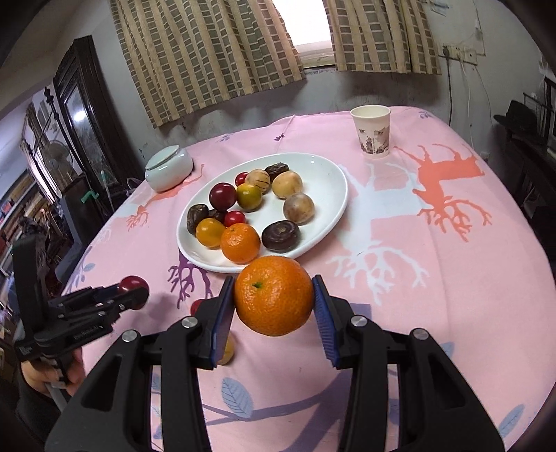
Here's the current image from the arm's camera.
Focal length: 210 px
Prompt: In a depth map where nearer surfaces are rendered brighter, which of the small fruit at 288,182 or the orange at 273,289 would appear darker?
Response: the small fruit

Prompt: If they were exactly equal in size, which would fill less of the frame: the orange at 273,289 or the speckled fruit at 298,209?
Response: the speckled fruit

